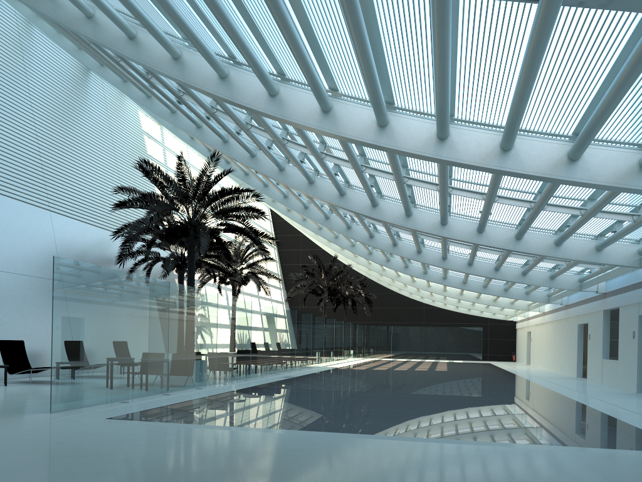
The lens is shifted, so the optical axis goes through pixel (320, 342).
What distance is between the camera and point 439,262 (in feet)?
66.6

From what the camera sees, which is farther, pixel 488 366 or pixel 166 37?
pixel 488 366

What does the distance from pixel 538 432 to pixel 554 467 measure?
283cm

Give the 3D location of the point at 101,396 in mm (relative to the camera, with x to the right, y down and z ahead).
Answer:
(-4226, 1043, 10543)

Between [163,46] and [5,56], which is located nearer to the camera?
[163,46]

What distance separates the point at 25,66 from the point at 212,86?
14.6m

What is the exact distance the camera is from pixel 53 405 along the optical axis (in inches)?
364

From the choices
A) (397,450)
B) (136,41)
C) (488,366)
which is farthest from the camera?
(488,366)

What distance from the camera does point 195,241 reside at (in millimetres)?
16505

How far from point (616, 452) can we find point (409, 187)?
814cm

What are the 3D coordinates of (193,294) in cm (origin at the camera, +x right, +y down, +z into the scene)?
(-333, -125, 1425)

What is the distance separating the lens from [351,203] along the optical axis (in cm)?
1490

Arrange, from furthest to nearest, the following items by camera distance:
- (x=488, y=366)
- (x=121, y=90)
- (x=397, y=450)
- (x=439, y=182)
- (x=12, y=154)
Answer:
1. (x=488, y=366)
2. (x=12, y=154)
3. (x=121, y=90)
4. (x=439, y=182)
5. (x=397, y=450)

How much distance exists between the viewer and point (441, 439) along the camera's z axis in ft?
25.5

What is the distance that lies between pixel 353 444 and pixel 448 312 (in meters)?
38.9

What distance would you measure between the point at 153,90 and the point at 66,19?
5.06 metres

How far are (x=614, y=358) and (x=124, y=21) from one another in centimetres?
1940

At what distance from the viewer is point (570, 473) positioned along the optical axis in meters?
5.64

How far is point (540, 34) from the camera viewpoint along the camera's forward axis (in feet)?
16.7

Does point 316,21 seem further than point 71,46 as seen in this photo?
No

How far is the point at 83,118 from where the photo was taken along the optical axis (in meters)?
22.4

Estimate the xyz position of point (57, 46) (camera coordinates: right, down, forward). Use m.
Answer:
(-10.43, -11.72, 21.67)

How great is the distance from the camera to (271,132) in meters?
11.5
